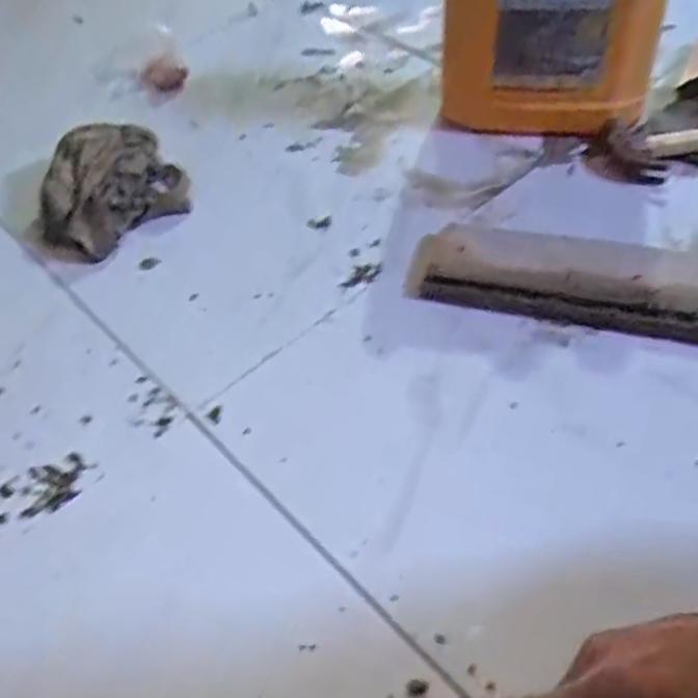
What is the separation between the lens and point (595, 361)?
1.908 ft

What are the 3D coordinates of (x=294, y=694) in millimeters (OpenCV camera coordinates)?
(-34, 217, 427)

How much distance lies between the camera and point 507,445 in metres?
0.539

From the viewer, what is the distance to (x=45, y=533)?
518 mm

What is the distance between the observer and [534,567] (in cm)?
48.7

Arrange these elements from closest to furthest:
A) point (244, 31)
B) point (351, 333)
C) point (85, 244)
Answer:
1. point (351, 333)
2. point (85, 244)
3. point (244, 31)

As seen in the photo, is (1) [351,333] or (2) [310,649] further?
(1) [351,333]

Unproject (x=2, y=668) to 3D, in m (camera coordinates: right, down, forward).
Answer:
(-0.232, 0.214, 0.457)

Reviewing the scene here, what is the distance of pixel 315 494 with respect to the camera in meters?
0.519

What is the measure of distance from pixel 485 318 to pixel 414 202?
178mm

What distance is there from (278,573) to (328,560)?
0.036m

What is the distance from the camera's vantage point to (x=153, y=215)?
30.20 inches

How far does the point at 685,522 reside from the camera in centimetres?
49.3

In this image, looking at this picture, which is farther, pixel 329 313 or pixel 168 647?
pixel 329 313

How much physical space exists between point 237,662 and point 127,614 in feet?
0.285

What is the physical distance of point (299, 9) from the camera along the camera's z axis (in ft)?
3.649

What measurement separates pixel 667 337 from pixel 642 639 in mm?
353

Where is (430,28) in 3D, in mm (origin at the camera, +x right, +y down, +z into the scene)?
(106, -416, 883)

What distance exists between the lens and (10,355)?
64.1 centimetres

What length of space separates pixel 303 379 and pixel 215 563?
177 millimetres

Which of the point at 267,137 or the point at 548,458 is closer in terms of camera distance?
the point at 548,458

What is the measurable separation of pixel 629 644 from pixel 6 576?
1.389 ft

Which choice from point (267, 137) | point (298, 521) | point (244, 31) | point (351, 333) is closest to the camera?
point (298, 521)
